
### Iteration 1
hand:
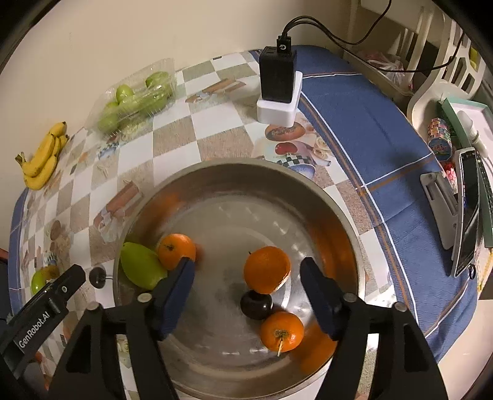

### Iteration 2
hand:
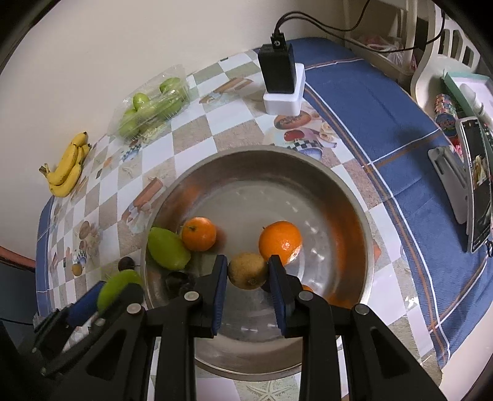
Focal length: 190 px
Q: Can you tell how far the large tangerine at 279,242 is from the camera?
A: 5.9 in.
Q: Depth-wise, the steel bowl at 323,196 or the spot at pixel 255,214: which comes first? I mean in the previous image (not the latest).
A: The steel bowl at 323,196.
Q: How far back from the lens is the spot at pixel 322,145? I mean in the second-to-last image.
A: 8.2 in.
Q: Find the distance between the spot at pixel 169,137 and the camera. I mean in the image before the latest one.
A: 9.5 in.
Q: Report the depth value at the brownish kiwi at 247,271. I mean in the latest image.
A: 4.4 in.
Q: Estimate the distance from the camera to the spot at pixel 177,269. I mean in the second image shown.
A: 7.4 in.
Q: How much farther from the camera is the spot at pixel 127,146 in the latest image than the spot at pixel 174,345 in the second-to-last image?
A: 6.9 in.
